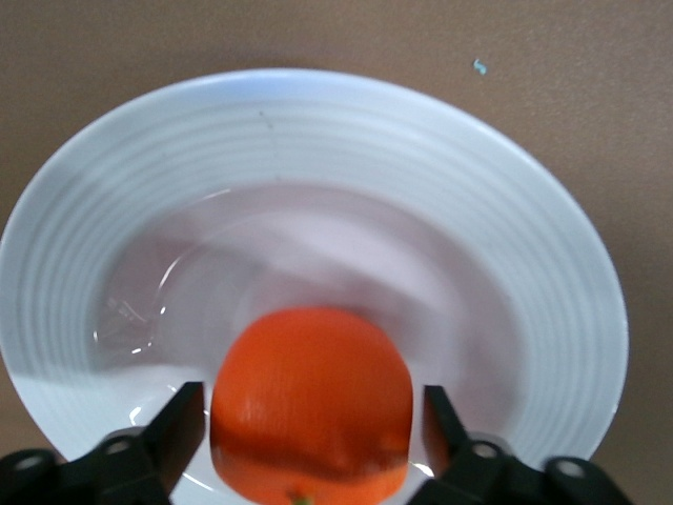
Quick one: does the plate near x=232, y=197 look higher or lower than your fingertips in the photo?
higher
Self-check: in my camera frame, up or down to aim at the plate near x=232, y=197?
up
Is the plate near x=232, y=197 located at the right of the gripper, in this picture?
no
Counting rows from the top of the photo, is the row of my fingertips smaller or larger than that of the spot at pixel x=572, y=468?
smaller
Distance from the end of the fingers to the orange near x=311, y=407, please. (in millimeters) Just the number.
52
